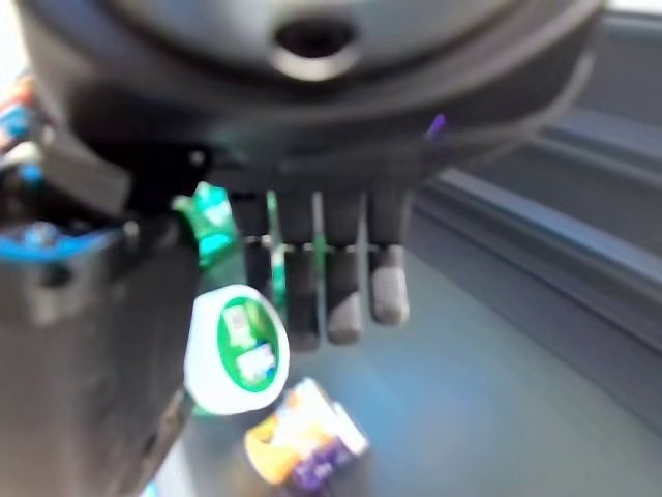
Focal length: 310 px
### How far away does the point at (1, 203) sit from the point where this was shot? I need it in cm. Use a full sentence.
From where the picture was taken, the point at (1, 203) is about 5.3 cm away.

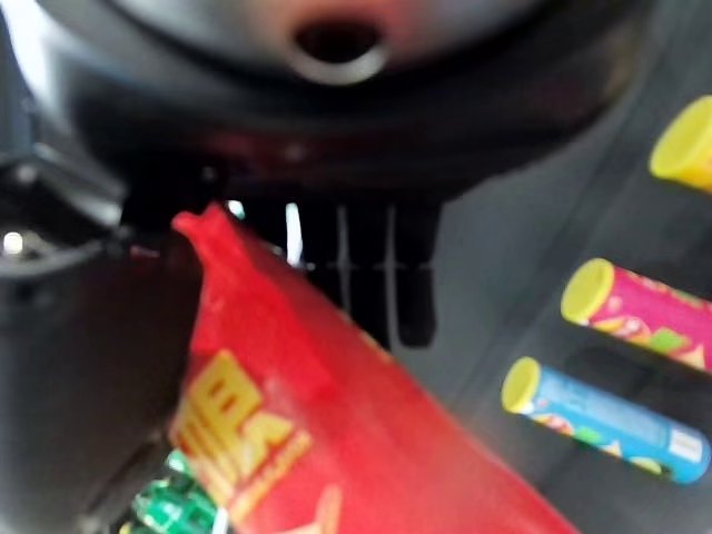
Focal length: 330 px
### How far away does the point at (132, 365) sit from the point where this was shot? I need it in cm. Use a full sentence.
From where the picture was taken, the point at (132, 365) is about 6.3 cm away.

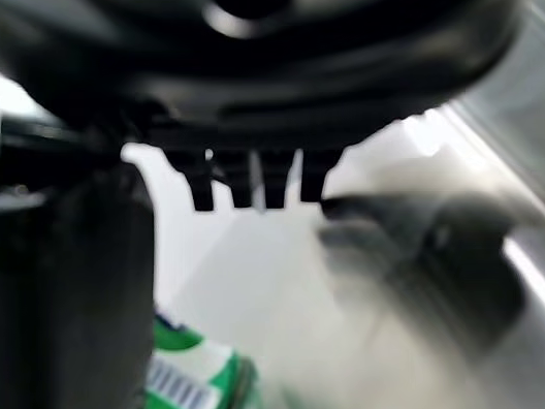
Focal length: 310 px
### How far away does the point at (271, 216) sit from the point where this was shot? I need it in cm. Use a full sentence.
From where the picture was taken, the point at (271, 216) is about 15.8 cm away.

